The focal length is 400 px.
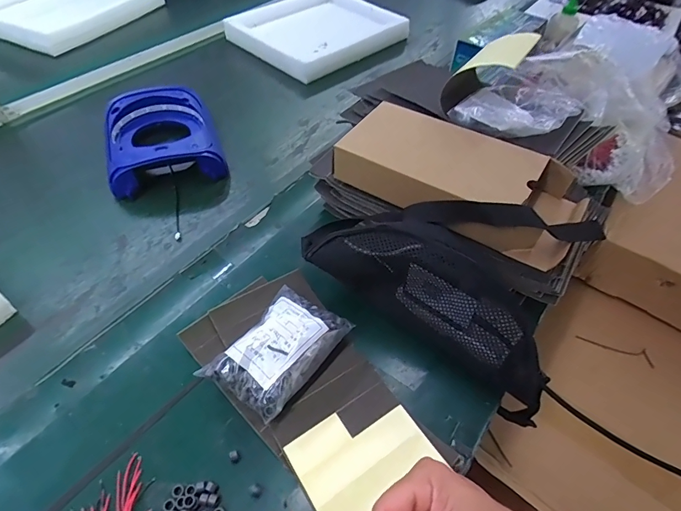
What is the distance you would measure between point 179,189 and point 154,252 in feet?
0.397

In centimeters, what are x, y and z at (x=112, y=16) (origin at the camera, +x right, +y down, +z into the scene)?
(-51.2, -53.6, 90.8)

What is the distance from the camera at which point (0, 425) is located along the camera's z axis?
39.9 centimetres

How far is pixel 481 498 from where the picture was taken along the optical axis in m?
0.255

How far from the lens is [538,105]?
54.1cm

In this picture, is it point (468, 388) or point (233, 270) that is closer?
point (468, 388)

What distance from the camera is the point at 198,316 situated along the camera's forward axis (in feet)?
1.601

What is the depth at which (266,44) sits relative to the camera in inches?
33.05

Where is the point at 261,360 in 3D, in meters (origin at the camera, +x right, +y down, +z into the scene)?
(-0.078, 0.104, 0.400)

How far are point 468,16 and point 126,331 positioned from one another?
1.171m

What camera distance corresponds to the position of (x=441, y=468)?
26.9 centimetres

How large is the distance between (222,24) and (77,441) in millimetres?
843

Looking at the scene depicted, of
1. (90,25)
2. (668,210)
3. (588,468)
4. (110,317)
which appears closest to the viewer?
(110,317)

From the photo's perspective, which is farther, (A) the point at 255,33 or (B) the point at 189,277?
(A) the point at 255,33

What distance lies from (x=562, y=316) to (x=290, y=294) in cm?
48.7

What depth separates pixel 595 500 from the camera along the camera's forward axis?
535mm

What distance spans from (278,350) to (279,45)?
2.403 ft

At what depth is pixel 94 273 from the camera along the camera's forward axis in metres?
0.523

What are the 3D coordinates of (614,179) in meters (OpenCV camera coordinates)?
(0.414, -0.115, 0.612)

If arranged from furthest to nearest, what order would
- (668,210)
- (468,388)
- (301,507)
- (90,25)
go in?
(90,25) > (668,210) > (468,388) > (301,507)

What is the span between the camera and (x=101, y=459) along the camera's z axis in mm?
386

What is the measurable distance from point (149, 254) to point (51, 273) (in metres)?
0.119

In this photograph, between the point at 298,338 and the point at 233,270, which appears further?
the point at 233,270
